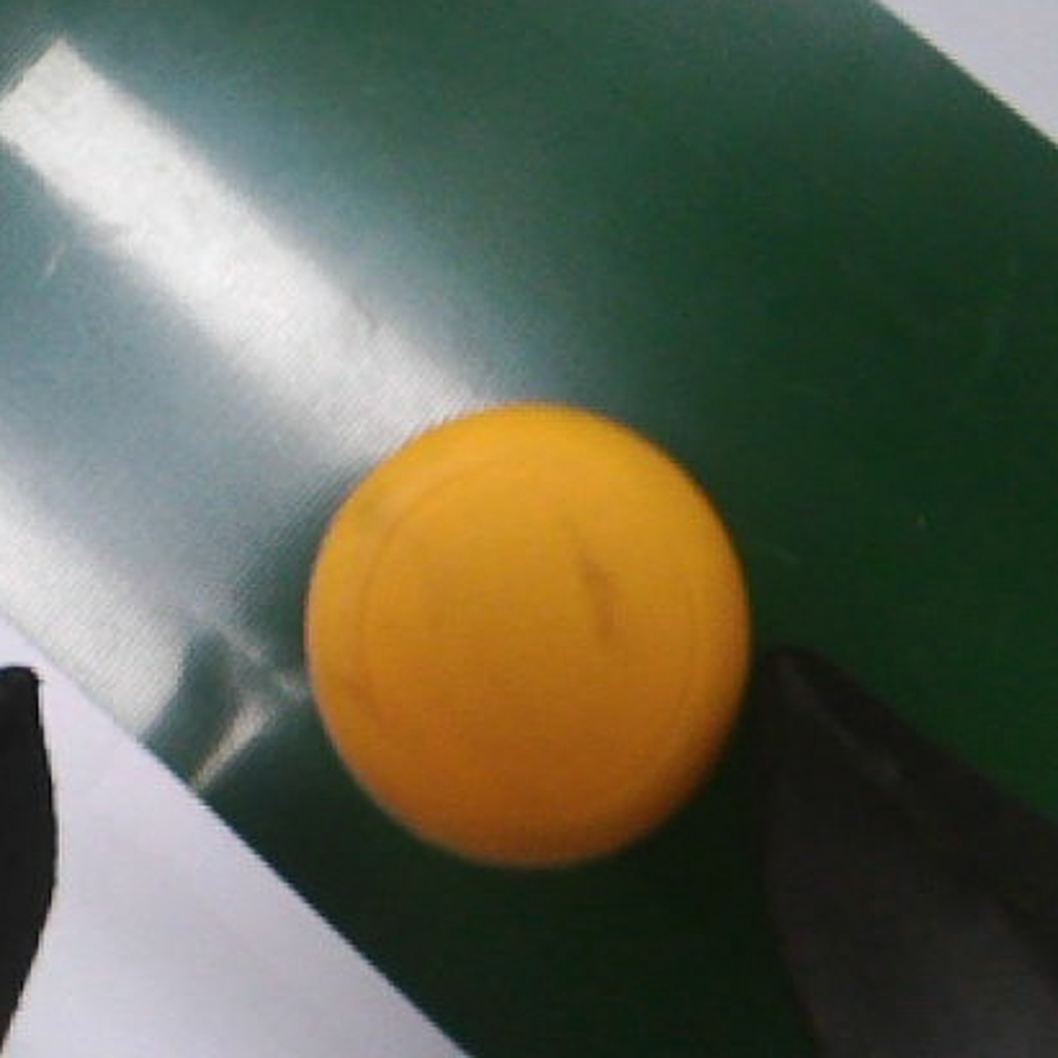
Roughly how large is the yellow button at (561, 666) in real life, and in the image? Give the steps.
Physical span: about 4.1 cm
Edge pixels: (370, 476), (689, 794)
Apparent span = sqrt((689 - 370)^2 + (794 - 476)^2) = 450 px
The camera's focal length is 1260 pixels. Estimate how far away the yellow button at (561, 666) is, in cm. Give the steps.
Depth = focal length * physical span / apparent span = 1260 * 4.1 / 450 = 11.5 cm
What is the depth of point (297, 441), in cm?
18.5
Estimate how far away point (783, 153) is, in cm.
18.3
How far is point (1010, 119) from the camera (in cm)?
18.1
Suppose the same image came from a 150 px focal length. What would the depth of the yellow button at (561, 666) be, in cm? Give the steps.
Depth = focal length * physical span / apparent span = 150 * 4.1 / 450 = 1.4 cm
